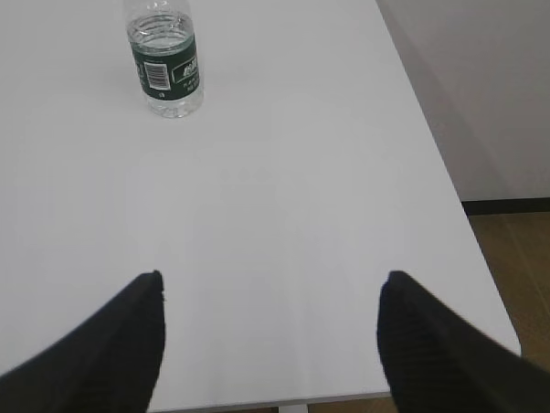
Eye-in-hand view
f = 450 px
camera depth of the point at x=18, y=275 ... 355 mm
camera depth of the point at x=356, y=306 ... 349 mm
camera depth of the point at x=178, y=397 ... 307 mm
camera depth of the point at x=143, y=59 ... 410 mm
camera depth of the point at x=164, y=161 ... 433 mm
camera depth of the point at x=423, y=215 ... 402 mm
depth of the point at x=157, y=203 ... 402 mm
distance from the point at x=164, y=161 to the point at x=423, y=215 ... 247 mm
